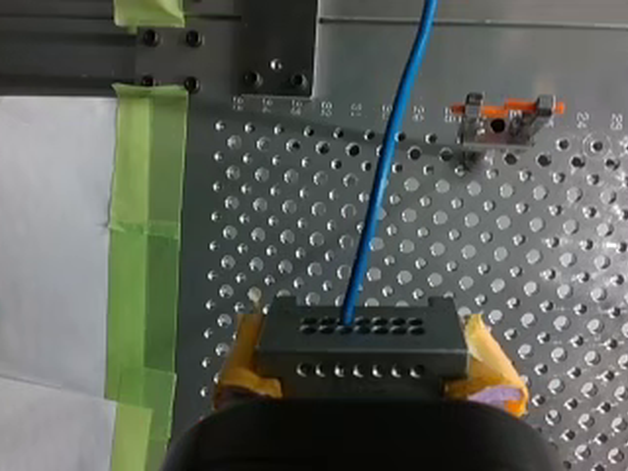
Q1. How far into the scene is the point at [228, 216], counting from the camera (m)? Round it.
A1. 0.40 m, roughly.

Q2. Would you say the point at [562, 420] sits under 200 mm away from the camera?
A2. no

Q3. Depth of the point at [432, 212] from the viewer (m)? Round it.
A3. Close to 0.38 m.

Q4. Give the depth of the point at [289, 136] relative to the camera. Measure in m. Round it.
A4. About 0.39 m from the camera.

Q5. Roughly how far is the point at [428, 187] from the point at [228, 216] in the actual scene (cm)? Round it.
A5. Best guess: 14 cm.

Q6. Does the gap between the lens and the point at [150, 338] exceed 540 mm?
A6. no

